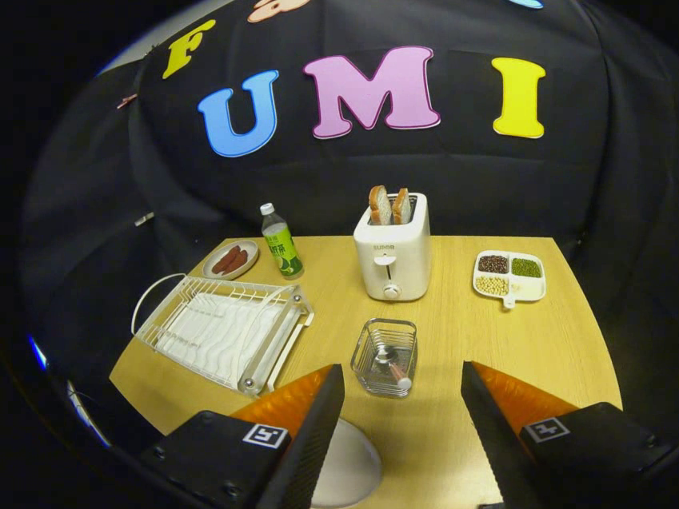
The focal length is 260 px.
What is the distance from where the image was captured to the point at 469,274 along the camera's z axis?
0.484 m

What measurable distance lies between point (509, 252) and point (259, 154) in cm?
76.9

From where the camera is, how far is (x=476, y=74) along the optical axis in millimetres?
447

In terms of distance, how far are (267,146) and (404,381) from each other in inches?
30.64

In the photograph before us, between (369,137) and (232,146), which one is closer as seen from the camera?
(369,137)

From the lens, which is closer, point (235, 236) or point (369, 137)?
point (369, 137)

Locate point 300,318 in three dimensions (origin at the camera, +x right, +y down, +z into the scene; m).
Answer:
(-0.081, 0.141, 0.501)

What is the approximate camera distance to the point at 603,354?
0.221 metres

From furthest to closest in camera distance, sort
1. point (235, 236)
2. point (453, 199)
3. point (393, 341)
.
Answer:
point (235, 236), point (453, 199), point (393, 341)

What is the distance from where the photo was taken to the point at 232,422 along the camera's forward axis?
0.241 ft

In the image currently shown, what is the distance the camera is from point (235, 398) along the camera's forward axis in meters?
0.369

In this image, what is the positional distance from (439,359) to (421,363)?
27 millimetres

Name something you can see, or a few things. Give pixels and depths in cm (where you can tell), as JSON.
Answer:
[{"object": "green bottle", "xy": [281, 241], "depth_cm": 58.5}, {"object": "white dish rack", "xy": [225, 330], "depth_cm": 50.8}, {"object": "wooden table", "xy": [525, 351], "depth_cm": 29.7}, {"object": "white plate", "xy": [348, 466]}, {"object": "white toaster", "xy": [394, 256], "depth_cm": 41.6}, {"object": "small wire basket", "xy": [386, 356]}]

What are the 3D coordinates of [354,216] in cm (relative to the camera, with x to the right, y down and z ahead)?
(4.4, -13.6, 80.5)

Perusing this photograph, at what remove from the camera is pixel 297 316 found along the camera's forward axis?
1.584 feet

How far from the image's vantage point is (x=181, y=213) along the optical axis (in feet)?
3.230

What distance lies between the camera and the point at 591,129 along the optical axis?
0.402 meters

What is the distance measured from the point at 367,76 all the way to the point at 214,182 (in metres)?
0.650
